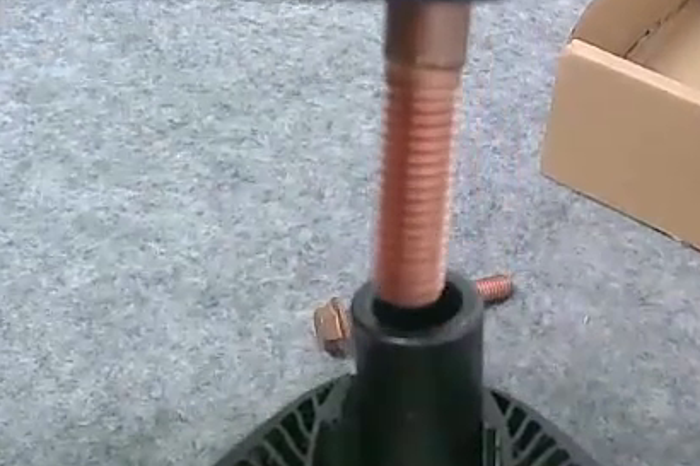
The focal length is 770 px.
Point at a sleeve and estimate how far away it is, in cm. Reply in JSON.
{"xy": [414, 413], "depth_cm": 11.4}
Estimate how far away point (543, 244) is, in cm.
31.4
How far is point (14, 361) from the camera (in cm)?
26.1
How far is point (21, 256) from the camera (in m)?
0.288
